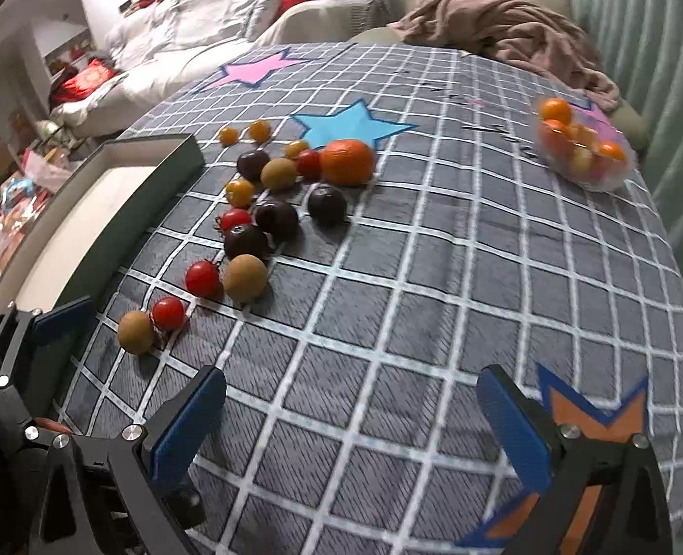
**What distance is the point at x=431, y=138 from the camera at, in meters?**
Depth: 0.248 meters.

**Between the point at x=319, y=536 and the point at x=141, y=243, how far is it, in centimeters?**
Best guess: 24.1 centimeters.

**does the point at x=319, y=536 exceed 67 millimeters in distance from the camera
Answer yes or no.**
Yes.

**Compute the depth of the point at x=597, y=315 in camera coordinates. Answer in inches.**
Close to 5.6 inches.

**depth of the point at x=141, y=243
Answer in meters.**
Depth: 0.208 meters.

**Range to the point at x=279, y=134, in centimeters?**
Close to 27.1 centimeters.

